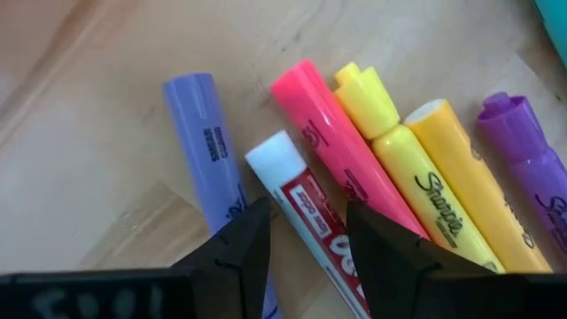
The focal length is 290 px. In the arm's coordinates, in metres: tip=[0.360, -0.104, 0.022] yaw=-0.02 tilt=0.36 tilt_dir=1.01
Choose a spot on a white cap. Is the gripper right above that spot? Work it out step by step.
White cap: pixel (277, 159)
Where the gripper would land: (312, 212)
Offset right in the image ≈ -0.013 m
Offset up in the image ≈ 0.021 m
Image right, in the arm's axes = (cos(yaw), sin(yaw)) = (cos(-0.02), sin(-0.02)) = (1.000, -0.020)
Image up, in the arm's axes = (-sin(yaw), cos(yaw)) = (0.020, 1.000)
Move = offset right × image right + offset up × image up = -0.013 × (1.000, -0.020) + 0.021 × (0.020, 1.000) = (-0.013, 0.021) m
Goal = tip + move = (0.360, -0.104) + (-0.013, 0.021) = (0.347, -0.083) m
Distance to move = √((-0.013)² + 0.021²) = 0.025 m
Lined up (within 0.02 m)? 0.025 ≥ 0.02, so no
